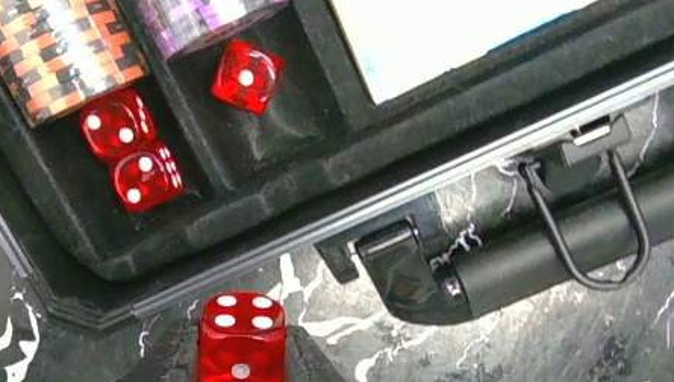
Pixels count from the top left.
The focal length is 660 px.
Depth to the point at (311, 199), please. I need it in mm. Reply in plain English.
Answer:
From the viewpoint of this photo, the point at (311, 199) is 189 mm away.
Give the depth of the point at (493, 341) relative to the camera. I need it in mm. Reply in plain English.
Answer:
The estimated depth of the point at (493, 341) from the camera is 246 mm.
How much is the distance from the point at (533, 299) to the point at (311, 199) (mm)? Reply in plain English.
Answer:
The real-world distance between the point at (533, 299) and the point at (311, 199) is approximately 102 mm.
Give an estimate of the distance between the point at (658, 155) and the point at (493, 341). I need it in mm. Reply in plain English.
Answer:
The distance from the point at (658, 155) to the point at (493, 341) is 83 mm.
Estimate depth: the point at (21, 135). I need it in mm. Reply in plain English.
Answer:
The point at (21, 135) is at a depth of 186 mm.
